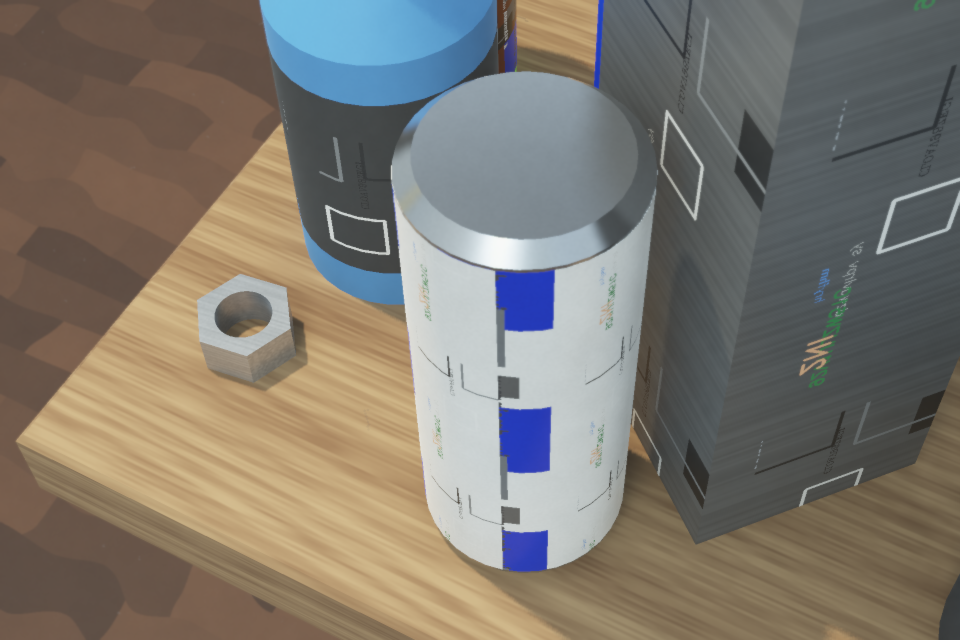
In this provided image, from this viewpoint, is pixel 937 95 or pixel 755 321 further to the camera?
pixel 755 321

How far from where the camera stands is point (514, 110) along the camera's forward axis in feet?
0.978

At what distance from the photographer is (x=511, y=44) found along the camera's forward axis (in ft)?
1.508

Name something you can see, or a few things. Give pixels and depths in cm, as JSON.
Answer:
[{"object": "nut", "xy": [239, 308], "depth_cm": 43.1}]

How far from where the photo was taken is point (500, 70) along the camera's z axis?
45.9 centimetres

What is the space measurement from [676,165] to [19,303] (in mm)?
1133

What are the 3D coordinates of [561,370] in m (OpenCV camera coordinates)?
(0.017, 0.011, 0.308)

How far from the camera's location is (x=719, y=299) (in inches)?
12.40

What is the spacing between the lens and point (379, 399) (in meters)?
0.418

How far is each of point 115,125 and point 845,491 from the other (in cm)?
120.2

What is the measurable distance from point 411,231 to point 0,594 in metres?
0.989

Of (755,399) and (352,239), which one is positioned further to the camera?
(352,239)

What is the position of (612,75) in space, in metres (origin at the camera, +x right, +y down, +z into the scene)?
(0.030, -0.056, 0.335)

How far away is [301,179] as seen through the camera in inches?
16.25

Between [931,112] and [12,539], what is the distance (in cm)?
106.2

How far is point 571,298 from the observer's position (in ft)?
0.947

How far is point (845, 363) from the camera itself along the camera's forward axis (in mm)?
340

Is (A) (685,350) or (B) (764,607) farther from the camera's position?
(B) (764,607)
